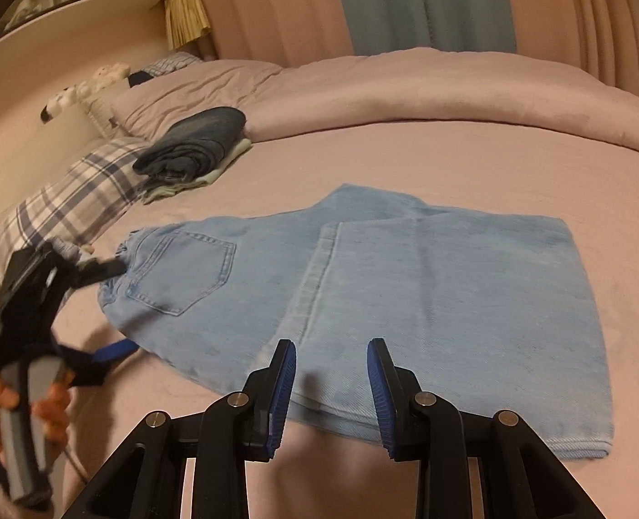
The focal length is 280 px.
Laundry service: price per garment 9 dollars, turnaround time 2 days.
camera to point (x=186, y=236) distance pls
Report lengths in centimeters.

27

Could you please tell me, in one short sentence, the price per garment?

The price per garment is 9 dollars.

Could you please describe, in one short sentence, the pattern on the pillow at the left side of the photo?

It has a plaid pattern of dark crossing stripes on a pale background.

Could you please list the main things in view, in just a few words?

Jeans, folded clothes, bedding, pillows, curtain, grippers.

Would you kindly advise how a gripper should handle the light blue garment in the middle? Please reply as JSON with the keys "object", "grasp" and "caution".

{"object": "light blue denim garment", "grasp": "pinch a layered edge or hem between the jaws and lift slowly", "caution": "avoid catching the bedding underneath"}

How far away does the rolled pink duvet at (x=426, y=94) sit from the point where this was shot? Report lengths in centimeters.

45

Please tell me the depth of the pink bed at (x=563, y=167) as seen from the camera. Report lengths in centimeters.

27

